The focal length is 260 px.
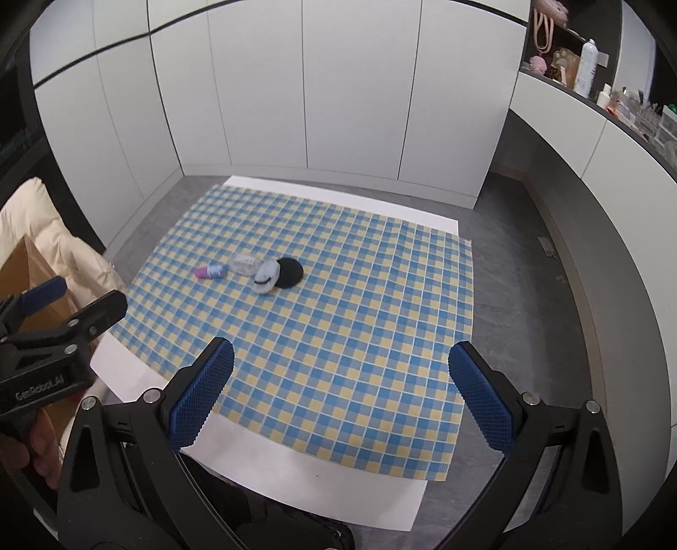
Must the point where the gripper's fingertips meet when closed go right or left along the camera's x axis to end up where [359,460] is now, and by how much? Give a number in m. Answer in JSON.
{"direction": "right", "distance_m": 0.023}

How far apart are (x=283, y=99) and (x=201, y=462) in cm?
129.8

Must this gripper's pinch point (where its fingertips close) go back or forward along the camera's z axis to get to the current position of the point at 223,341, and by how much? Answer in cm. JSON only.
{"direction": "back", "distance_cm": 3.0}

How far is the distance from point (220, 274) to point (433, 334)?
34.1 centimetres

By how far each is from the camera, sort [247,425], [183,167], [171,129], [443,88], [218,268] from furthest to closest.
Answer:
[183,167] → [171,129] → [443,88] → [218,268] → [247,425]

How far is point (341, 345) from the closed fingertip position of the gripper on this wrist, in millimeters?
217

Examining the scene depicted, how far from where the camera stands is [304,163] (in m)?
1.287

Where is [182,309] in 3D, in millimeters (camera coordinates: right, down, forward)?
(-250, 67, 358)

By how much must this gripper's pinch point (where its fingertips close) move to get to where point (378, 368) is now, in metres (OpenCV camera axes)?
(0.049, 0.095, 0.187)

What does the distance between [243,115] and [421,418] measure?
1397 mm

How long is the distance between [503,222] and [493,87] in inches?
29.11

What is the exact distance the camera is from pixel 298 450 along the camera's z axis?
0.810ft

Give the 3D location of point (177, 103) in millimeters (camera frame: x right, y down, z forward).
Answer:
(-916, -927, 1047)

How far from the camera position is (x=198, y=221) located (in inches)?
19.20

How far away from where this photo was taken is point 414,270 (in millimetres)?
417

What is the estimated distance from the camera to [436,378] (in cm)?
30.5

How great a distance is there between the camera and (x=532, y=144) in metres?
1.294

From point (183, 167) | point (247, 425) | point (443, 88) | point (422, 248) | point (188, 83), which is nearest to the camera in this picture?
point (247, 425)

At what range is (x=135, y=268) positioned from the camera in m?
0.983

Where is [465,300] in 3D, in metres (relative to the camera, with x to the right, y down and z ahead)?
(0.202, 0.053, 0.382)

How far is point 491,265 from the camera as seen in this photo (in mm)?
1027

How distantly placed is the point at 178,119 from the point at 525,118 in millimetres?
1739

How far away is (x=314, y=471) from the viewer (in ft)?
0.759

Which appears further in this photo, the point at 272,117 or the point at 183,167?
the point at 183,167

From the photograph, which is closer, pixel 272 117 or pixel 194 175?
pixel 272 117

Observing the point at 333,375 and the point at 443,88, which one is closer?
the point at 333,375

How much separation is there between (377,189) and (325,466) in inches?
50.40
